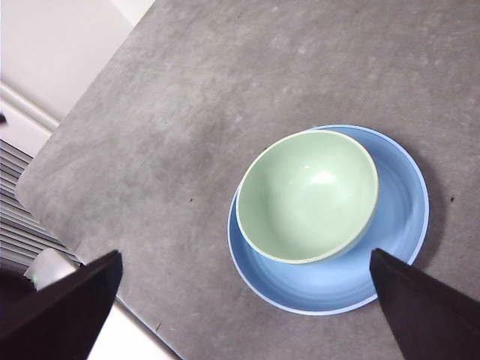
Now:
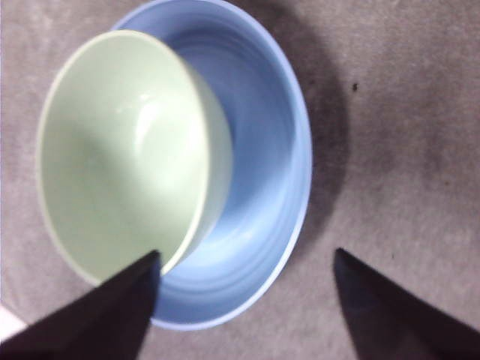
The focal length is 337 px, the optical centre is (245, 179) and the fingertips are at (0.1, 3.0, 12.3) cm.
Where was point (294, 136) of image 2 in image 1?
[410, 214]
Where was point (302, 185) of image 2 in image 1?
[414, 244]
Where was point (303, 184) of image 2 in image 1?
[415, 244]
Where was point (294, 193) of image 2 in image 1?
[403, 249]
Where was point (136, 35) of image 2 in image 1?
[339, 135]
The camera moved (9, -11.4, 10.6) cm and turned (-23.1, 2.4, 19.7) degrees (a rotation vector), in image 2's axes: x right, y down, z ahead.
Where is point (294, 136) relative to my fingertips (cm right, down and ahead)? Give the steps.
In image 1: (410, 214)
Lens distortion: small
Corrected for the turn = (410, 214) rotated by (23.1, -2.4, -19.7) degrees = (383, 18)
Disparity in y = 18 − 136 = -118 px
Pixels from centre = 18 − 179 = -161 px
Depth = (focal length × move down − pixels from centre × move ahead) / disparity = (337 × (-11.4) − (-161) × 10.6) / (-118) = (-3841.8 − (-1706.6)) / (-118) = -2135.2 / (-118) = 18.1 cm
Right of the camera = (x − centre x) × depth / focal length = (294 − 245) × 18.1 / 337 = 2.6 cm
Down from the camera = (y − centre y) × depth / focal length = (136 − 179) × 18.1 / 337 = -2.3 cm
From the fingertips = (right, down, depth) − fingertips = (2.6, -2.3, 18.1) − (0.1, 3.0, 12.3) = (2.5, -5.3, 5.8) cm
Between the fingers? no
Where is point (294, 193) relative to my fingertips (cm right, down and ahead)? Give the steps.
In image 1: (403, 249)
Lens distortion: small
Corrected for the turn = (403, 249) rotated by (23.1, -2.4, -19.7) degrees = (381, 58)
Disparity in y = 58 − 193 = -135 px
Pixels from centre = 58 − 179 = -121 px
Depth = (focal length × move down − pixels from centre × move ahead) / disparity = (337 × (-11.4) − (-121) × 10.6) / (-135) = (-3841.8 − (-1282.6)) / (-135) = -2559.2 / (-135) = 19.0 cm
Right of the camera = (x − centre x) × depth / focal length = (294 − 245) × 19.0 / 337 = 2.8 cm
Down from the camera = (y − centre y) × depth / focal length = (193 − 179) × 19.0 / 337 = 0.8 cm
From the fingertips = (right, down, depth) − fingertips = (2.8, 0.8, 19.0) − (0.1, 3.0, 12.3) = (2.7, -2.2, 6.7) cm
Between the fingers? no
